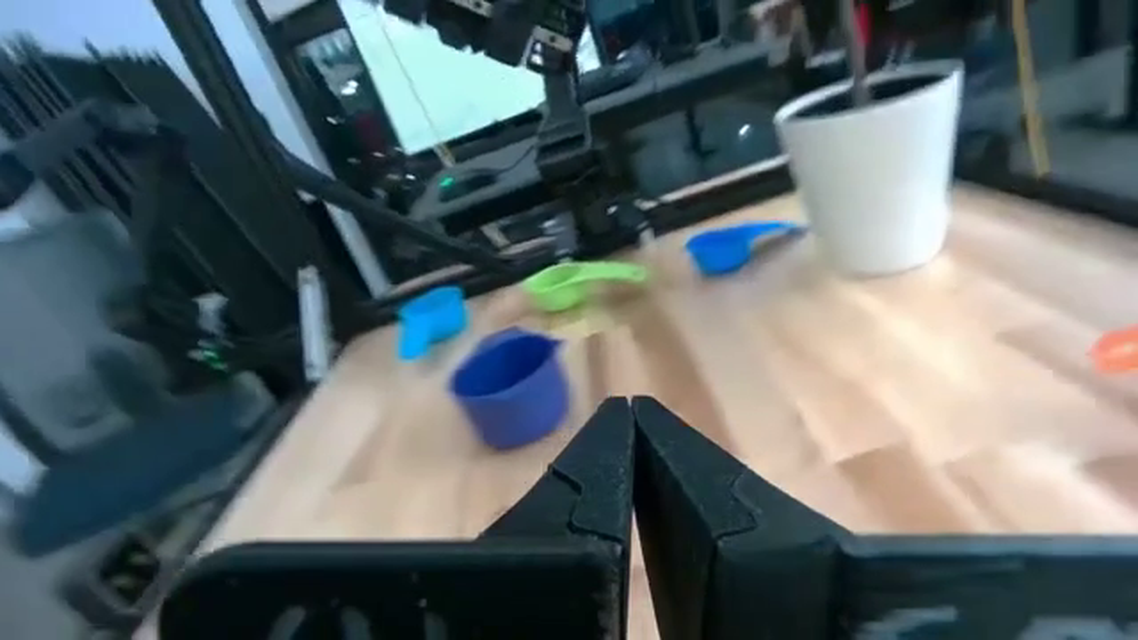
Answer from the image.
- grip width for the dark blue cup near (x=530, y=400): 2.9 inches.
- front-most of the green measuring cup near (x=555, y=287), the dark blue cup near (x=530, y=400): The dark blue cup.
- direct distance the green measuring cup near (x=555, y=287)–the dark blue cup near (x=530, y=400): 9.2 inches.
